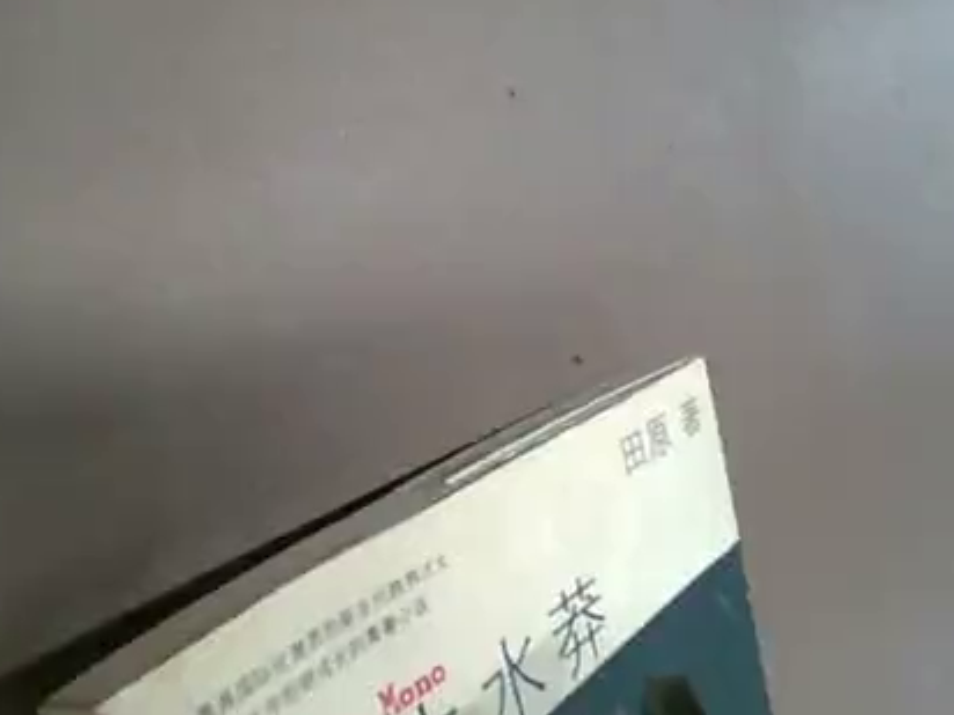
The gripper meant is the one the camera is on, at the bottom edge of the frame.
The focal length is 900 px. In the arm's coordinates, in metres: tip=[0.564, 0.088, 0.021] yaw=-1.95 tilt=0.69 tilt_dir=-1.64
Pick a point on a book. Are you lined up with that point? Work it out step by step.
Book: at (471, 693)
Going straight down, the gripper lands at: (403, 692)
Gap right in the image ~ 0.011 m
Gap up in the image ~ -0.001 m
Image right, in the arm's axes = (cos(yaw), sin(yaw)) = (cos(-1.95), sin(-1.95)) = (-0.370, -0.929)
Image up, in the arm's axes = (-sin(yaw), cos(yaw)) = (0.929, -0.370)
Move = gap right * image right + gap up * image up = 0.011 * (-0.370, -0.929) + (-0.001) * (0.929, -0.370) = (-0.005, -0.010) m
Target = tip + move = (0.564, 0.088) + (-0.005, -0.010) = (0.559, 0.078) m
Length of the move = sqrt((-0.005)**2 + (-0.010)**2) = 0.011 m
Lined up (within 0.02 m)? 0.011 < 0.02, so yes
